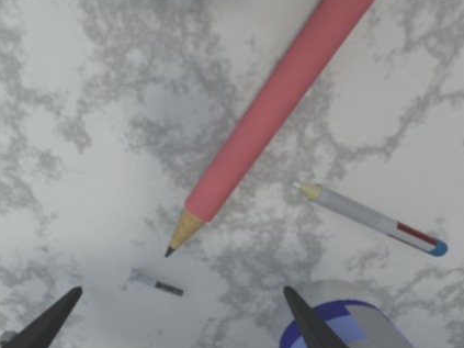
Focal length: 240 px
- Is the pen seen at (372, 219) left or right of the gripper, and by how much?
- Right: 8.8cm.
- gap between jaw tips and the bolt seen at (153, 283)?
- 1.5cm.
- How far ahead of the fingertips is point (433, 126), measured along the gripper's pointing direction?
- 0.6cm.
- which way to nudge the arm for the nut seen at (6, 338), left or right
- Left.
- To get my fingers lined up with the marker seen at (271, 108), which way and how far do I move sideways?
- Right: 3.4cm.
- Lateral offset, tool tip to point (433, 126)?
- Right: 10.9cm.
